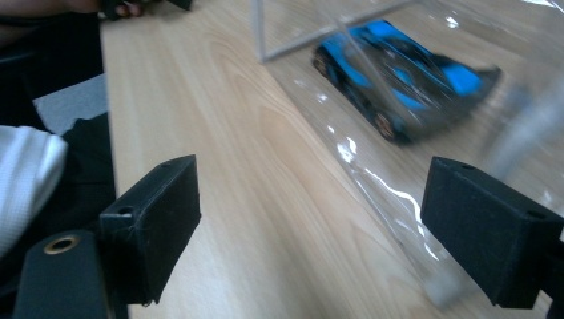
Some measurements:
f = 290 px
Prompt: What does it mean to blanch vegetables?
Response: Boil them briefly, then cool them quickly

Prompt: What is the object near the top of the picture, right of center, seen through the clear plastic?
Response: A blue and black toy car

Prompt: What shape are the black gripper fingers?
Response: They are blocky and angular, with flat faces and straight edges.

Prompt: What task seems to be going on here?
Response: Handling a clear plastic container

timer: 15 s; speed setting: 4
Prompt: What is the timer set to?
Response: 15 s

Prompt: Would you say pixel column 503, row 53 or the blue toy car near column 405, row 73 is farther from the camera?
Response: pixel column 503, row 53

